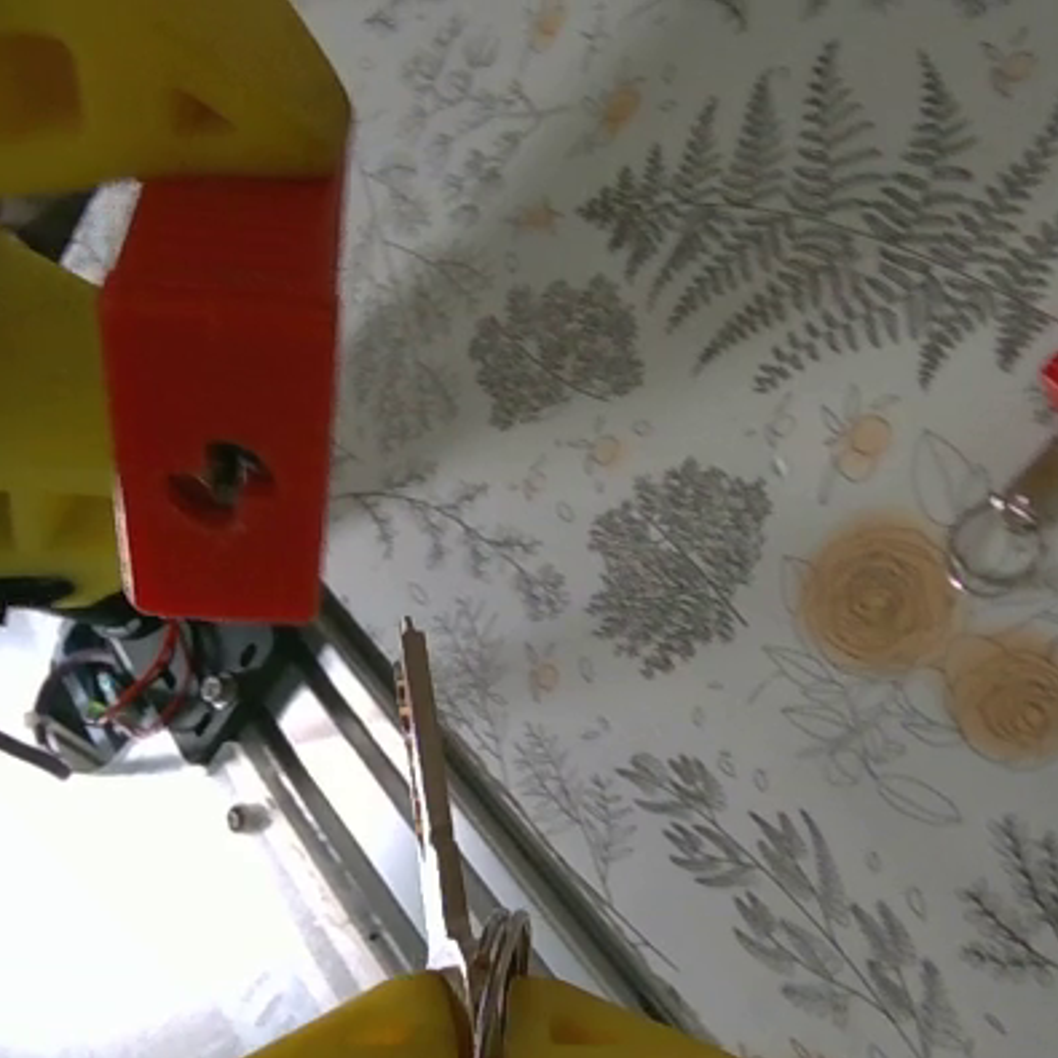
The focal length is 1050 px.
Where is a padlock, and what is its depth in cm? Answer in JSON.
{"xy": [223, 397], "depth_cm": 9.3}
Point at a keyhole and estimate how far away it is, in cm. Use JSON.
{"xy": [231, 478], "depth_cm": 10.2}
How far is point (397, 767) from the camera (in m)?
0.352
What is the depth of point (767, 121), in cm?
30.8
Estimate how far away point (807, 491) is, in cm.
27.8
